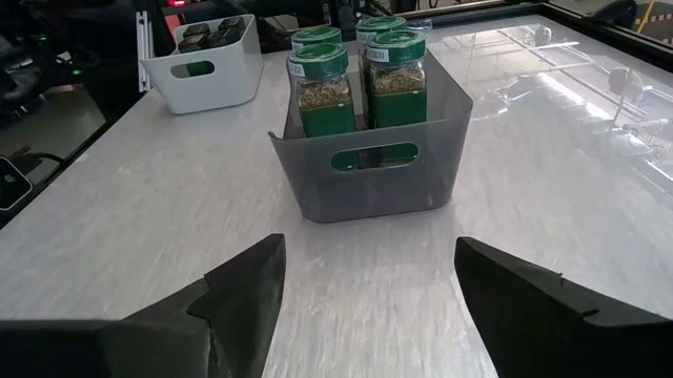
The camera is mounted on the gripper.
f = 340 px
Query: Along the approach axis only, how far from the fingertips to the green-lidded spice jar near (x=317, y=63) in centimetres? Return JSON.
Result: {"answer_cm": 16.8}
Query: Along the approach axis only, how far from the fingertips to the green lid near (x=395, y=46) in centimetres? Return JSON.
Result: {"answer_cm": 17.3}
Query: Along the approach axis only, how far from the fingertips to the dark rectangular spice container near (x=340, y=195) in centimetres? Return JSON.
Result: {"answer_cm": 14.1}
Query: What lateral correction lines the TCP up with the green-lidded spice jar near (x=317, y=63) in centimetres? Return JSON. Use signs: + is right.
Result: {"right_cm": -2.6}
